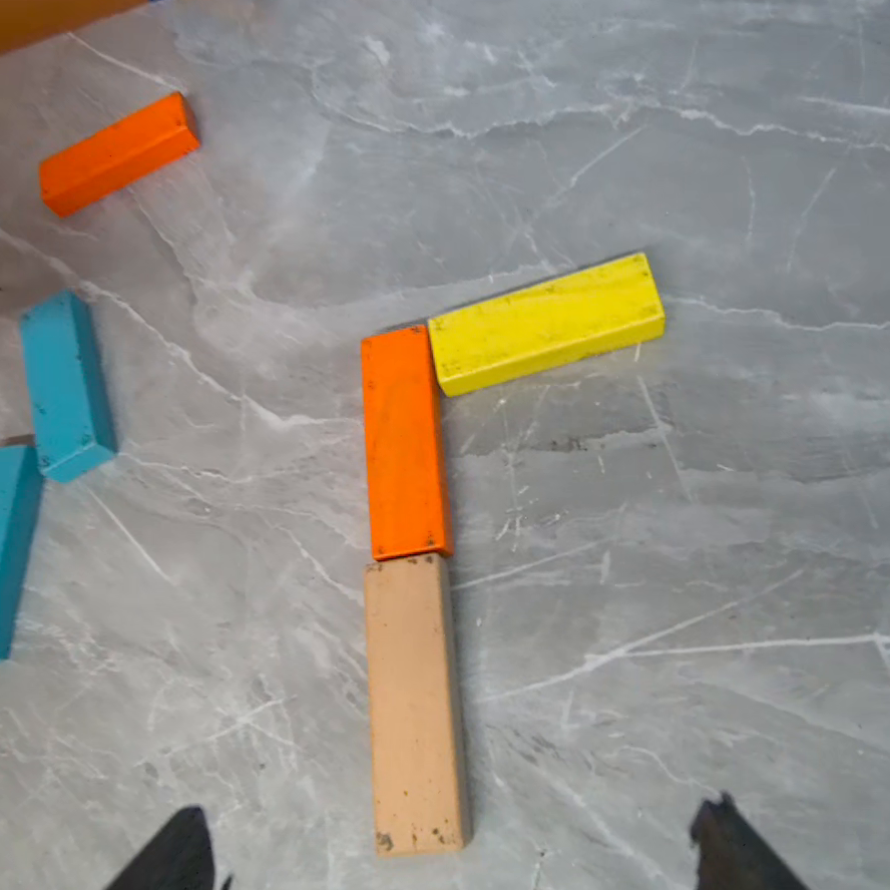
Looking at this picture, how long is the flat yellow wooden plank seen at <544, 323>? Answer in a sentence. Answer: The actual length of the flat yellow wooden plank seen at <544, 323> is close to 0.090 m.
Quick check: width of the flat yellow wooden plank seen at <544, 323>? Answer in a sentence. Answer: The real width of the flat yellow wooden plank seen at <544, 323> is roughly 0.033 m.
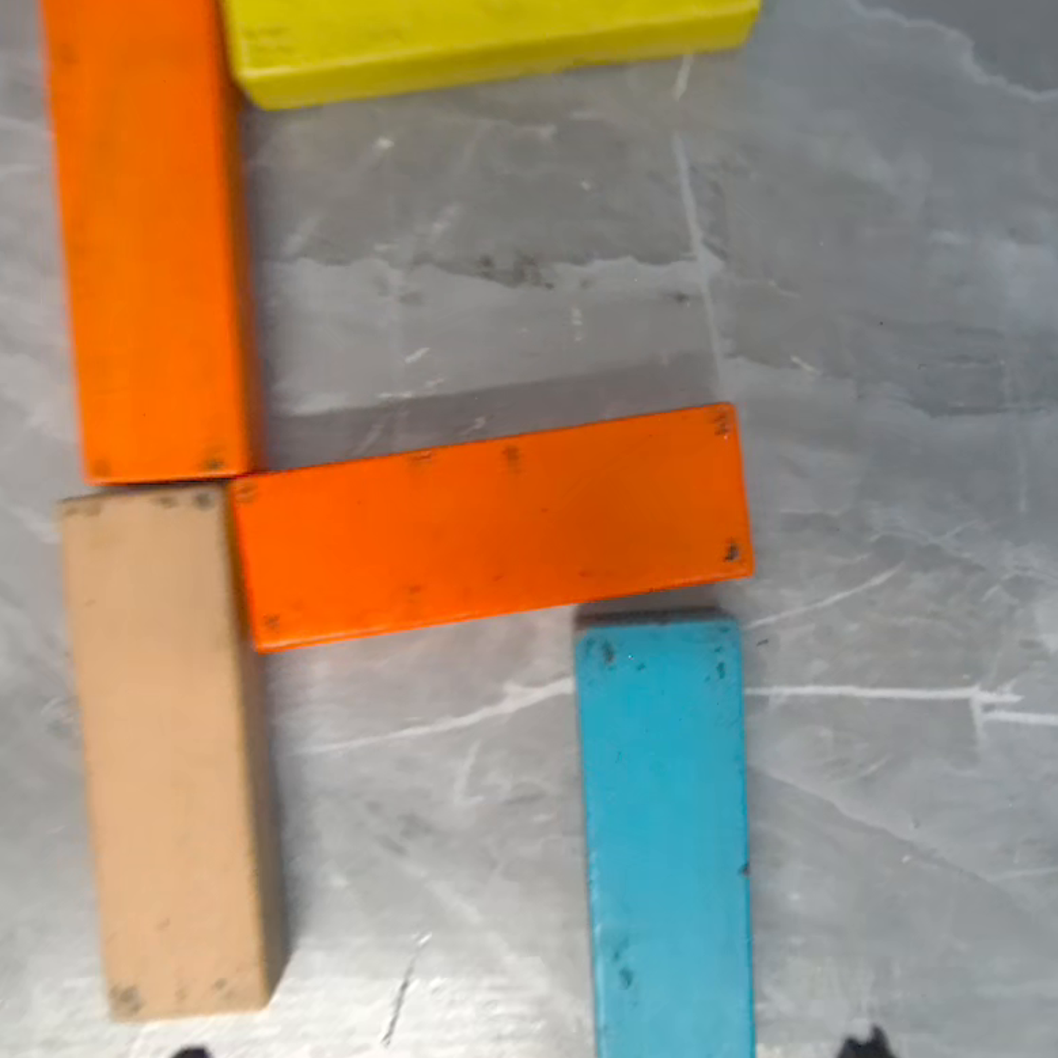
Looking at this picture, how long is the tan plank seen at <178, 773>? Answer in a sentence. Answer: The actual length of the tan plank seen at <178, 773> is close to 0.090 m.
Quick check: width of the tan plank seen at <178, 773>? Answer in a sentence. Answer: The real width of the tan plank seen at <178, 773> is roughly 0.033 m.
